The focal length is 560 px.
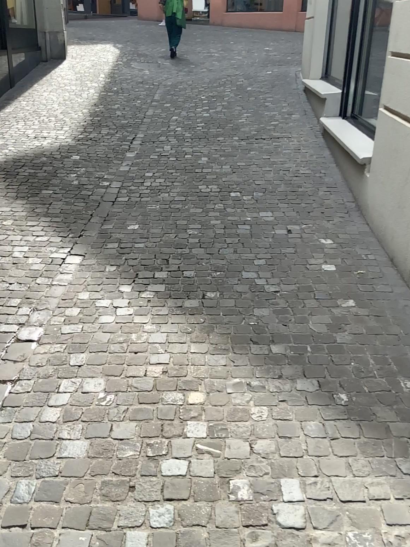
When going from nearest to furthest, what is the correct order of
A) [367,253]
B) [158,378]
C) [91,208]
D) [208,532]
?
[208,532] < [158,378] < [367,253] < [91,208]

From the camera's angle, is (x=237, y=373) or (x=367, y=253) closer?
(x=237, y=373)

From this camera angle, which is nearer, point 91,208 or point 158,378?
point 158,378

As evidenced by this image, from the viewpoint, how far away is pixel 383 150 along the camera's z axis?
3.96 m

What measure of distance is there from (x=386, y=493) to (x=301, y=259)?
2.08m

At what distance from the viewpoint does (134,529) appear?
181 centimetres

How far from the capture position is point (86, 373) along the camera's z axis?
8.58ft

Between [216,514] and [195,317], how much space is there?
1.36 metres

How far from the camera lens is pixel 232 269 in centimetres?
369

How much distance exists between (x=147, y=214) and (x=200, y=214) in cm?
44

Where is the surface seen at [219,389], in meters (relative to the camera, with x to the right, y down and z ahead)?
(0.06, 0.51, 2.51)

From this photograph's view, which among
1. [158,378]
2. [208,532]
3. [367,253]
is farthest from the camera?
[367,253]

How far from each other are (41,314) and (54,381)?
67 centimetres

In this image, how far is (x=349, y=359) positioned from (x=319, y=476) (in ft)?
2.69

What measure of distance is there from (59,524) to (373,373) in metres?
1.52

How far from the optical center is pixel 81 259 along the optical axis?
12.6 ft

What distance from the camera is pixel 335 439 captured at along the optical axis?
7.25 feet

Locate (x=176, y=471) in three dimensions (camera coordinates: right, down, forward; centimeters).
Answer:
(-10, 72, 204)

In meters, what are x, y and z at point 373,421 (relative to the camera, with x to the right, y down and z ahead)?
(0.69, 0.60, 2.32)

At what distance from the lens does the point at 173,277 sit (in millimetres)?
3584

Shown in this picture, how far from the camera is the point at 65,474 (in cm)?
202

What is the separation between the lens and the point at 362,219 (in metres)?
4.49

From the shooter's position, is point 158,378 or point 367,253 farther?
point 367,253
